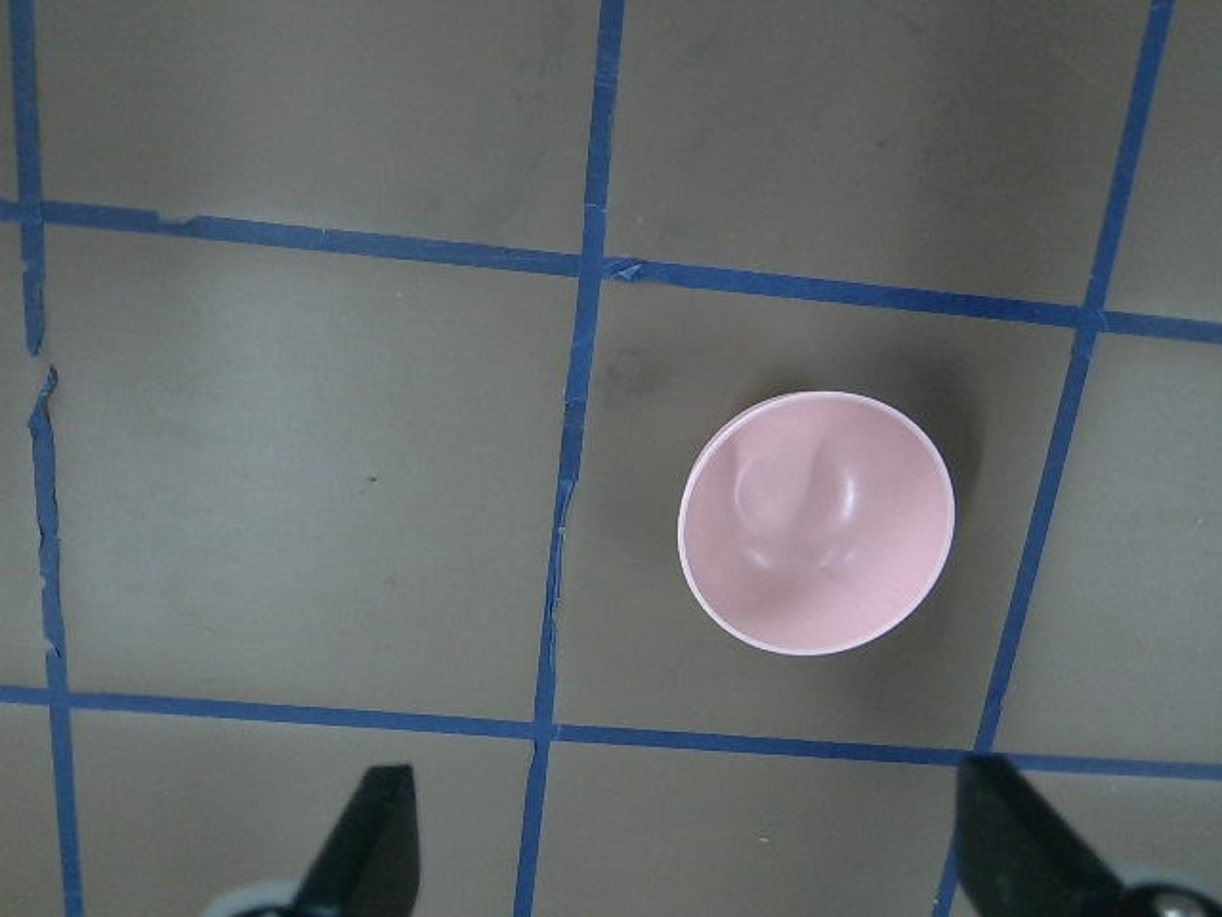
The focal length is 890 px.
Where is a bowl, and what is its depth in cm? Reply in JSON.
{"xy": [816, 511], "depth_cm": 43.1}
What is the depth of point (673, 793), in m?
0.474
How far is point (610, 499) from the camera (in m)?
0.429
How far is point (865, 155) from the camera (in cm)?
39.0
